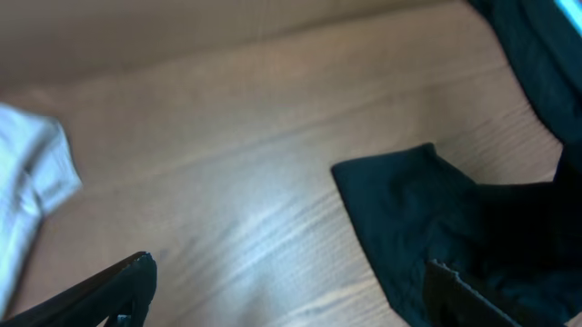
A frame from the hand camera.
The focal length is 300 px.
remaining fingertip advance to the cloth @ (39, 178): 196 mm
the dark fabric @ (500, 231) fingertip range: 433 mm
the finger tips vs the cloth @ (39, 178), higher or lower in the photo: Lower
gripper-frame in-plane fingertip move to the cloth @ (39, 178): Left by 264 mm / down by 76 mm
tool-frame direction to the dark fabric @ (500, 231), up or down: Down
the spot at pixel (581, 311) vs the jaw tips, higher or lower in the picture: Lower
